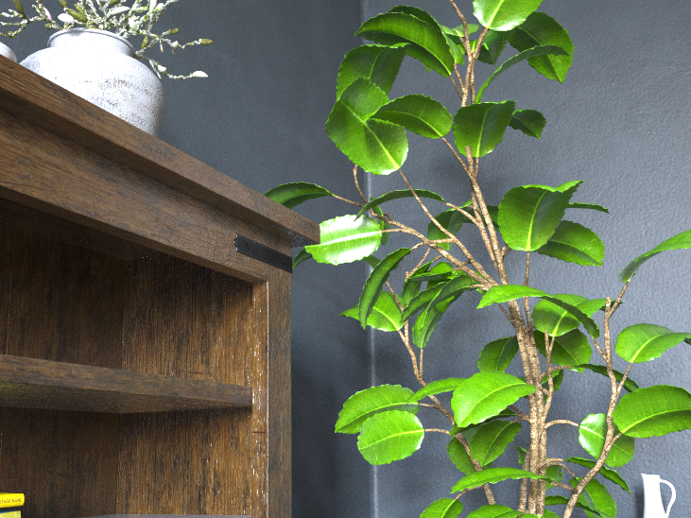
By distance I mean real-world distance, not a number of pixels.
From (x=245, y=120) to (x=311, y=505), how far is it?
3.76ft

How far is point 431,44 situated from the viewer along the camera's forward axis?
6.35 ft

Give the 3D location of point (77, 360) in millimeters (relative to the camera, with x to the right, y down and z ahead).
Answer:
(-514, 195, 1611)

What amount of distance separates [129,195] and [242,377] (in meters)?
0.51

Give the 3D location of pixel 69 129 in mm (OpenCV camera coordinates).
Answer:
(-349, -164, 1079)

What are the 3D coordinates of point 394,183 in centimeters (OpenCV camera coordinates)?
(18, -28, 311)

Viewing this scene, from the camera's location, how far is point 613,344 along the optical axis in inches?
105

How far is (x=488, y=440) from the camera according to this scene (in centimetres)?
177

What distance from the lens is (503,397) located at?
1.49m

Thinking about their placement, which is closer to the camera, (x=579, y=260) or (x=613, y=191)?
(x=579, y=260)

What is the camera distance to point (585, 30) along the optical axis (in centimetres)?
292

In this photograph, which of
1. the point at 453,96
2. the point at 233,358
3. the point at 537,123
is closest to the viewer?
the point at 233,358

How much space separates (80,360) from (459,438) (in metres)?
0.81

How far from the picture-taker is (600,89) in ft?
9.36

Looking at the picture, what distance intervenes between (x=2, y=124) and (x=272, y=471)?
76 centimetres

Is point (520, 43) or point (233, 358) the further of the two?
point (520, 43)

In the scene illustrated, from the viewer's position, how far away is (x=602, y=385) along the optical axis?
265 centimetres

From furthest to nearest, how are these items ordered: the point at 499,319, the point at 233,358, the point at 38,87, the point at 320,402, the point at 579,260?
the point at 499,319 → the point at 320,402 → the point at 579,260 → the point at 233,358 → the point at 38,87

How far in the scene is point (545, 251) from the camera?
194 centimetres

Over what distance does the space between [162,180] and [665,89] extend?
2.04 meters

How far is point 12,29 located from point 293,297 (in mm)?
1158

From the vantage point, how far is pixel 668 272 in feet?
8.65

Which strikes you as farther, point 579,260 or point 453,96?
point 453,96
